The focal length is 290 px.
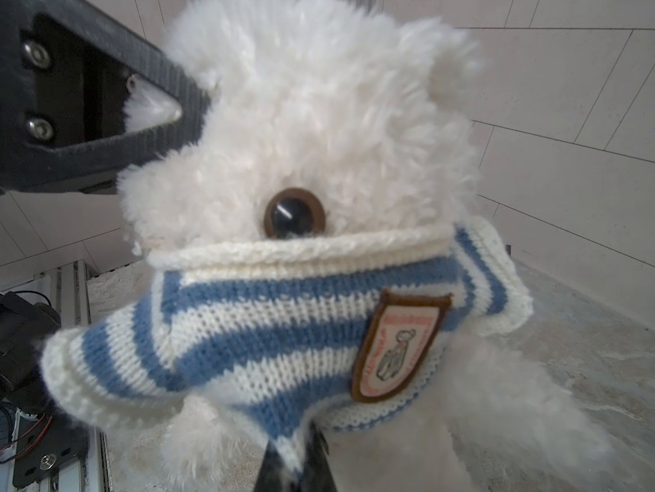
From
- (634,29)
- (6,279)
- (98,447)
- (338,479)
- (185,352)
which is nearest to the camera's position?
(185,352)

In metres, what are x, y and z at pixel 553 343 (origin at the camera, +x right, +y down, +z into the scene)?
(0.320, 0.133, 0.461)

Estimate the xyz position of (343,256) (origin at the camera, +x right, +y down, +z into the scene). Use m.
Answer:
(0.003, 0.003, 0.072)

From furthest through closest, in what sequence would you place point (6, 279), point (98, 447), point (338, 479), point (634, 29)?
point (6, 279) → point (634, 29) → point (98, 447) → point (338, 479)

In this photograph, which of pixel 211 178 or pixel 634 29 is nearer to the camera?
pixel 211 178

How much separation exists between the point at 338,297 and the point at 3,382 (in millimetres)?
411

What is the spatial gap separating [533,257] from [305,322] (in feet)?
2.172

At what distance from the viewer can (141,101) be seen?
3.79 inches

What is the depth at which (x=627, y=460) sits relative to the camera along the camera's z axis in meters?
0.347

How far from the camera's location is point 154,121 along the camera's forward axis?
0.308 feet

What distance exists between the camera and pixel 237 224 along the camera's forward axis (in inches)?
2.94

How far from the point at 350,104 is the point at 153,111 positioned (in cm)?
6.9

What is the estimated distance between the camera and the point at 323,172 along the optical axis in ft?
0.237

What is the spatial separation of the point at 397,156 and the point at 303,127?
0.024m

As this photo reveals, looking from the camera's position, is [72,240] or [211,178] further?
[72,240]

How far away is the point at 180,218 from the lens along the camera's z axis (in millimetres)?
86

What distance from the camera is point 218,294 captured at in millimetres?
70

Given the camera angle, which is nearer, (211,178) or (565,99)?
(211,178)

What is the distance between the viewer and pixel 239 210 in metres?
0.075

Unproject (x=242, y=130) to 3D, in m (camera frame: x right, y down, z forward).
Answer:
(-0.023, -0.028, 0.076)

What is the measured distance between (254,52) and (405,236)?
0.059m

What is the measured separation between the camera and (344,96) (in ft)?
0.239

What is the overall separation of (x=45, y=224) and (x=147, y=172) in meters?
0.621
